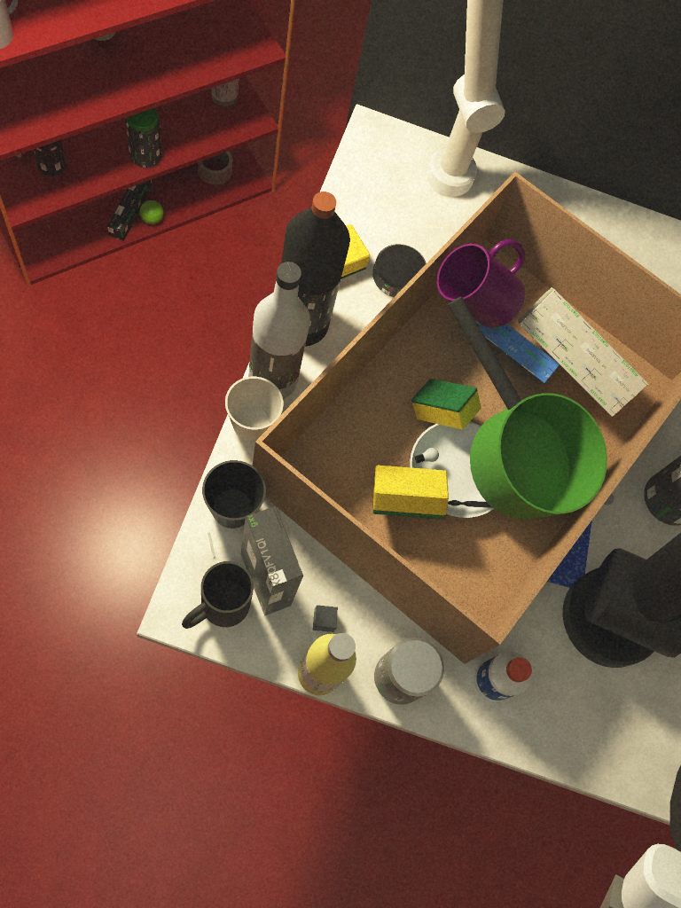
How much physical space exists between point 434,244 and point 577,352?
0.334 meters

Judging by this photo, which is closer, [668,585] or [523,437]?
[668,585]

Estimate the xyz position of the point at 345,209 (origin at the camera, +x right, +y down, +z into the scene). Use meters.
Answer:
(0.008, -0.410, 1.528)

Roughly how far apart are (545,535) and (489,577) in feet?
0.371

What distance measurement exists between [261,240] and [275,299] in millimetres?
1378

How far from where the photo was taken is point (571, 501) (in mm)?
1310

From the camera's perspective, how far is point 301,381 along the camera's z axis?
1.403m

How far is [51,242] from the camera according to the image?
7.794ft

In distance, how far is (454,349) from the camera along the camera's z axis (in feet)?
4.778

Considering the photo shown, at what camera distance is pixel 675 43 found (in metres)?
1.309

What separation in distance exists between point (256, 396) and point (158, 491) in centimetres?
91.4

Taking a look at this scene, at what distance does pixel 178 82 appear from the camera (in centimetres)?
202.3

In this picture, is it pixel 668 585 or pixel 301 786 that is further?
pixel 301 786

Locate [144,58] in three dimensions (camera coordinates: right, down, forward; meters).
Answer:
(-0.439, -0.884, 2.034)

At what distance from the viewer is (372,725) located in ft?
6.770

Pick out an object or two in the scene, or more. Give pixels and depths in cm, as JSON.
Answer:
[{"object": "can", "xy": [409, 671], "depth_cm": 115.7}, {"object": "cup", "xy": [253, 406], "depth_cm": 137.3}]

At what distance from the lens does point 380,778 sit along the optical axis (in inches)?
79.72

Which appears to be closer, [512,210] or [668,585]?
[668,585]
